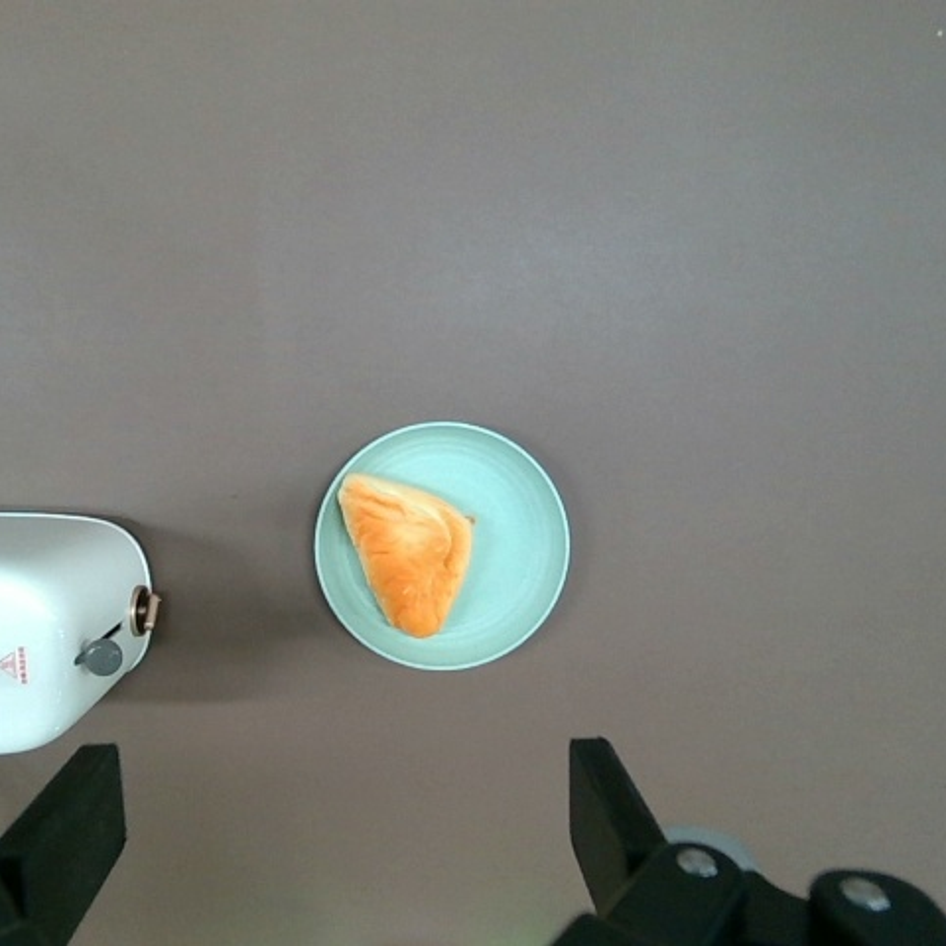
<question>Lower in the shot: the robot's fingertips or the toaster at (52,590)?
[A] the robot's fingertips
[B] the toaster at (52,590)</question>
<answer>A</answer>
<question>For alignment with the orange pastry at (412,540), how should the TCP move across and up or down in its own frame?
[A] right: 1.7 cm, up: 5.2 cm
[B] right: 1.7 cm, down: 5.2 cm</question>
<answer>B</answer>
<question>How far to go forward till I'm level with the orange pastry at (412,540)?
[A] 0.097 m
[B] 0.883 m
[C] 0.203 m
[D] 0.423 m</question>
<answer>D</answer>
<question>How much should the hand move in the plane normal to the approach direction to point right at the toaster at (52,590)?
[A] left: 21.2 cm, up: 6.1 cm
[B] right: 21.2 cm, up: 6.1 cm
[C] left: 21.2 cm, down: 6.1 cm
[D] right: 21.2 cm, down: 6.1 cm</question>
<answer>C</answer>
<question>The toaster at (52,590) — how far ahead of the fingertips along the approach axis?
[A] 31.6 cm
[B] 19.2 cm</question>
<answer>A</answer>
